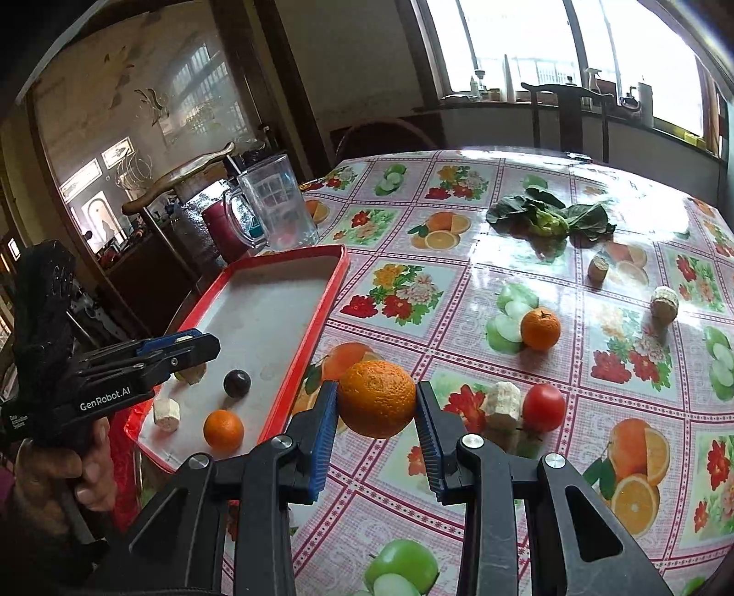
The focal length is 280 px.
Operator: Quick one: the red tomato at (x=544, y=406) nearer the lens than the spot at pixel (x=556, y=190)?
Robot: Yes.
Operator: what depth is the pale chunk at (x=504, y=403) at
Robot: ~6.3 inches.
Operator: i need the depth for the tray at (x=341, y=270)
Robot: ~12.2 inches.
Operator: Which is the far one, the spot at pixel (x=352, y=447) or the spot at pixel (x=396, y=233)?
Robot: The spot at pixel (x=396, y=233).
